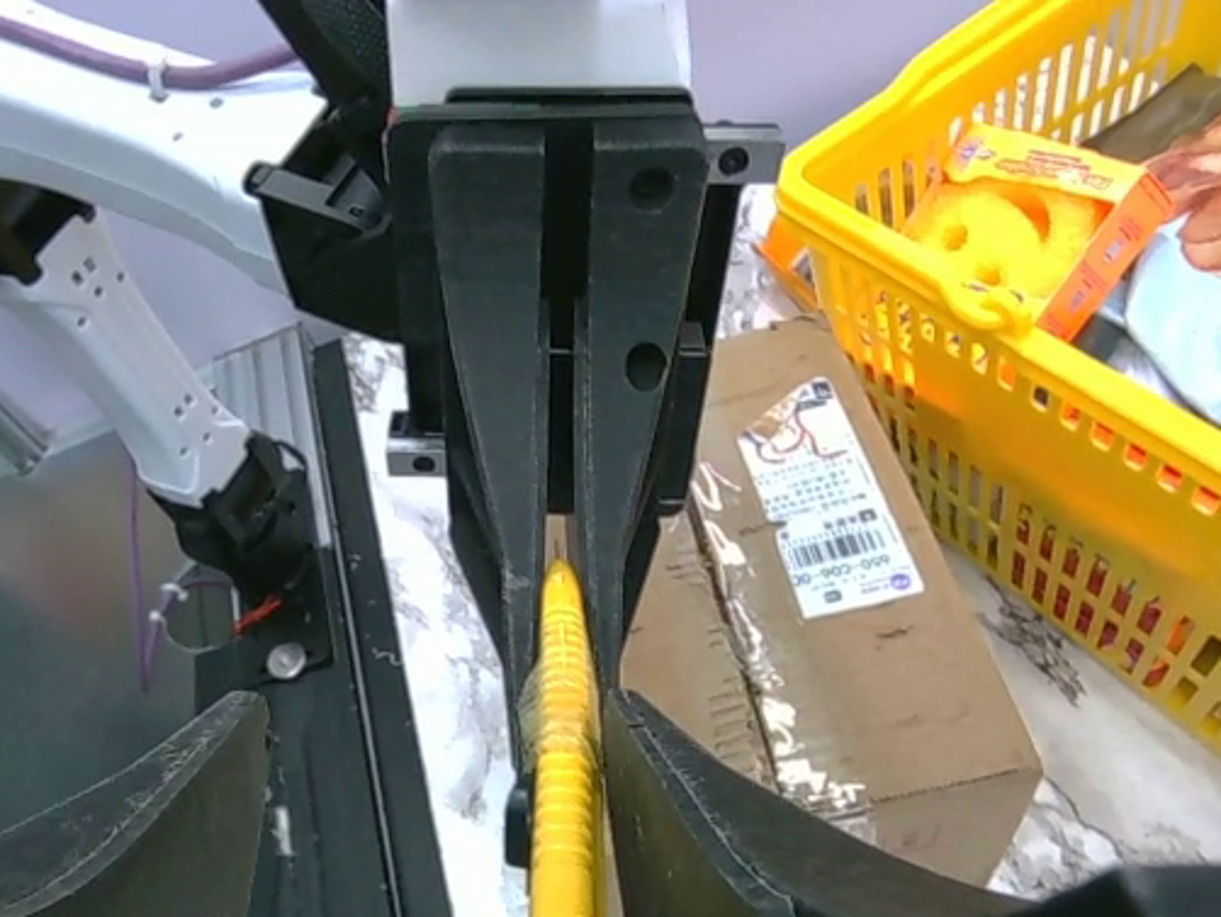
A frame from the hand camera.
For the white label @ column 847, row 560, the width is 5.0 cm.
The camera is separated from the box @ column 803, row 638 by 39.6 cm.
